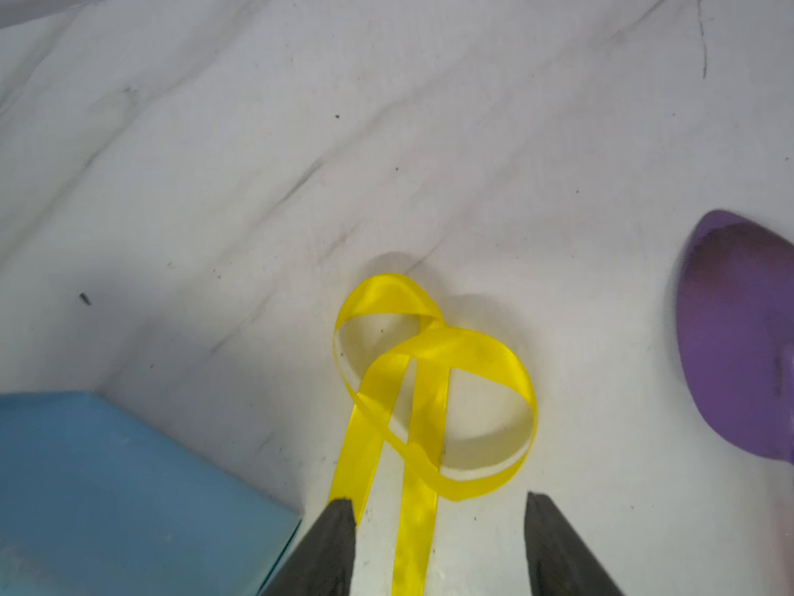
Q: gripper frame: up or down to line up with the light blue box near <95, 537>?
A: down
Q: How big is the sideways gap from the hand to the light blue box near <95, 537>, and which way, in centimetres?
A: 11.6 left
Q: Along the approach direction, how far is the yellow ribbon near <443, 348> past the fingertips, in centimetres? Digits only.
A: 8.2
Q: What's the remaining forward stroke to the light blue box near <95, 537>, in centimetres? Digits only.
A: 1.4
